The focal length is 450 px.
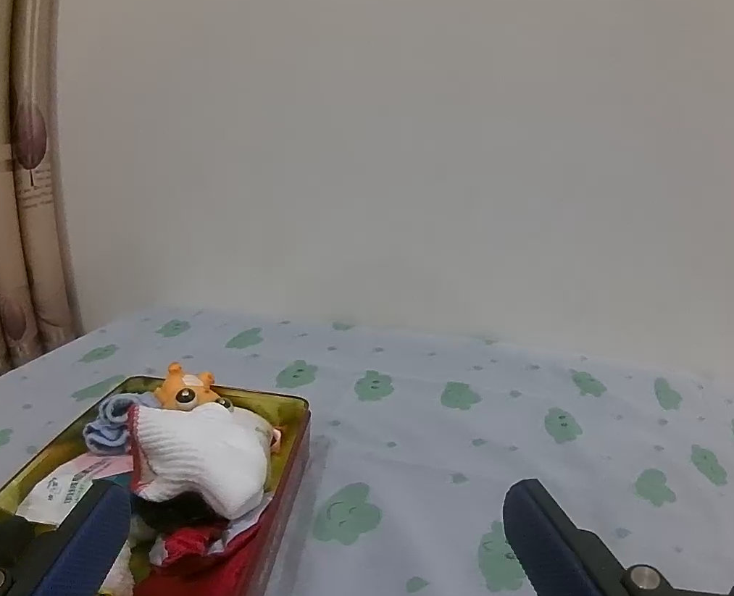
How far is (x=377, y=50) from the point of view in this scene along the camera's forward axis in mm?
559

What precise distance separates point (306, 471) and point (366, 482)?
0.05 metres

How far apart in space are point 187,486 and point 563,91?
0.60 metres

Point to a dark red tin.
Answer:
[280, 521]

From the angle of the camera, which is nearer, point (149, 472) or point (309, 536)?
point (149, 472)

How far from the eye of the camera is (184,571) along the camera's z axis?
183 mm

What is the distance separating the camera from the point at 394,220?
2.062 ft

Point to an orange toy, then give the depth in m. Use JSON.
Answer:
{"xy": [190, 391], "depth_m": 0.301}

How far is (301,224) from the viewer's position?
66.6cm

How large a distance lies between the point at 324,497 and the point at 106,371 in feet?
1.12

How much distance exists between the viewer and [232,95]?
62.9cm

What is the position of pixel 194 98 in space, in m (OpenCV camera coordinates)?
(-0.270, -0.335, 0.645)

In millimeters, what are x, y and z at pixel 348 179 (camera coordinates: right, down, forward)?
(-24, -171, 628)

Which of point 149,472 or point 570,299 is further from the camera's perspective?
point 570,299

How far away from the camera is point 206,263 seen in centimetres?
72.5

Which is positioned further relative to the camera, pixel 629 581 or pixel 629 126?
pixel 629 126

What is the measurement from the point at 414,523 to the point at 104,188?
2.593 feet

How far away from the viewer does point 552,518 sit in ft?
0.28

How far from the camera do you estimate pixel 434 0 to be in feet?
1.70
